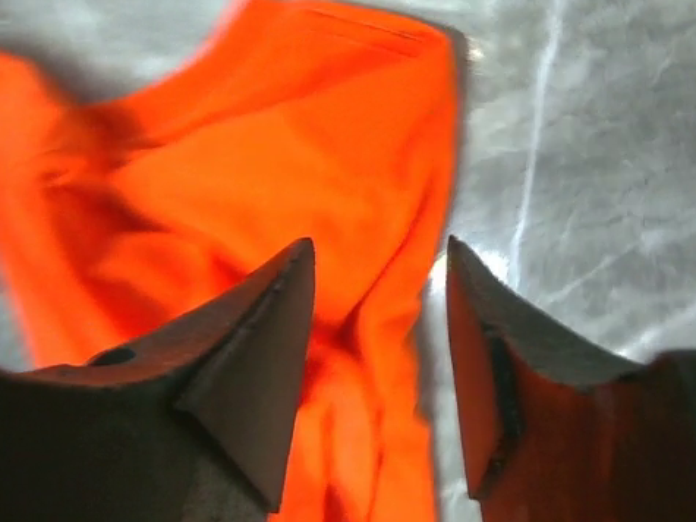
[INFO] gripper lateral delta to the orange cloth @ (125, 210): 107 millimetres to the left.
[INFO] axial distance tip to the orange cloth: 58 millimetres.
